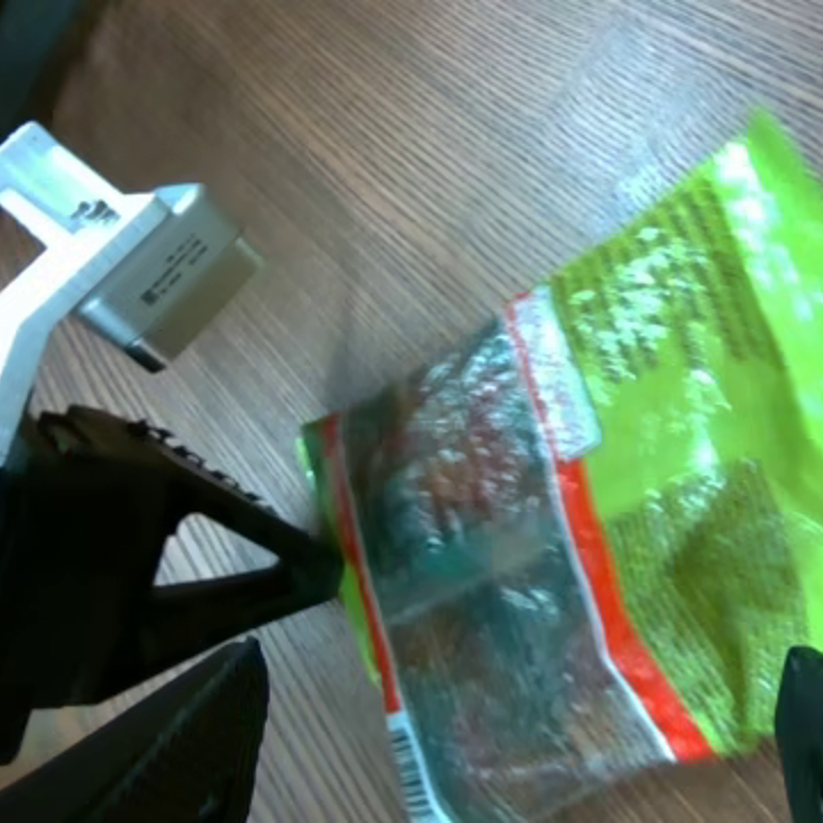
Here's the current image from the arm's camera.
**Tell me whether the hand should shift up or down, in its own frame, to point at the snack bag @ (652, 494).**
Down.

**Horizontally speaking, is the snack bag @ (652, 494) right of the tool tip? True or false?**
True.

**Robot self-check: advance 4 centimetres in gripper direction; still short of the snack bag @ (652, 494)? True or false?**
True.

